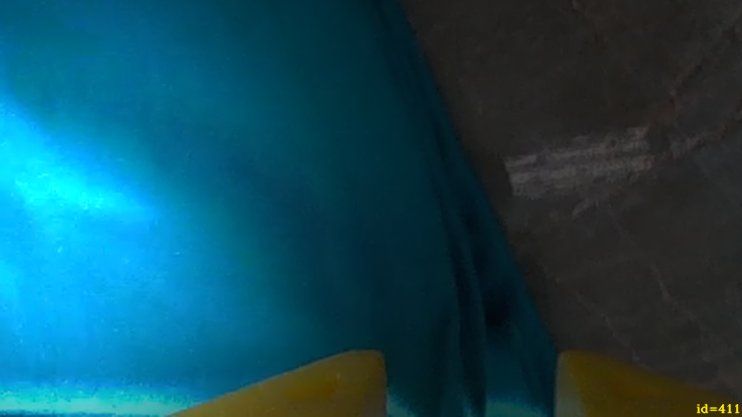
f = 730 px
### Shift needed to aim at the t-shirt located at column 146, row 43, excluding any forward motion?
left: 5.1 centimeters, up: 3.3 centimeters

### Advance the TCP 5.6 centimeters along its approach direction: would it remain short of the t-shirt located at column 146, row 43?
nope

